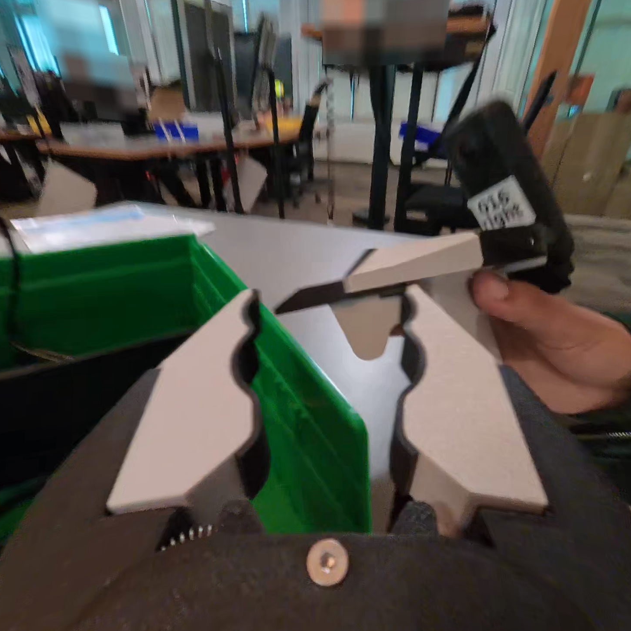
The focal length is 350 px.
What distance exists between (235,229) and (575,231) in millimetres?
3780

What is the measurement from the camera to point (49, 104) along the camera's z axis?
8.307 feet

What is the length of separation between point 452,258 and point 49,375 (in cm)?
21.3

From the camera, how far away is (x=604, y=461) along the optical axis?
0.704ft

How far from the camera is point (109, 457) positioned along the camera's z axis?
0.070 meters

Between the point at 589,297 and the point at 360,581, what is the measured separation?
262.1cm

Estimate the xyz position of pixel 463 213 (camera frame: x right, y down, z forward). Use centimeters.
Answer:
(76.4, -52.6, 177.7)

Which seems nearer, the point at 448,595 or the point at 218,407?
the point at 448,595

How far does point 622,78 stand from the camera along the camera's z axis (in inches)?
178.62

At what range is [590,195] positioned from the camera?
3.601 metres

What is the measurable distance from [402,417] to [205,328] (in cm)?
6.4

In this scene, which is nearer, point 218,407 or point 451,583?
point 451,583

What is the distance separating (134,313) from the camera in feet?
1.120

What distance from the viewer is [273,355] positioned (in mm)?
191

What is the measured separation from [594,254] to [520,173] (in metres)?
3.306

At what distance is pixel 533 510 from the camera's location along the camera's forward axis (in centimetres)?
5.8

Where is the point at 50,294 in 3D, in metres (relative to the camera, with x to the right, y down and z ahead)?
(-0.218, -0.017, 0.301)

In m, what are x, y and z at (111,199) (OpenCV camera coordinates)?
(-1.389, -0.787, 2.487)

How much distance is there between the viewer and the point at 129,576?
0.049 m
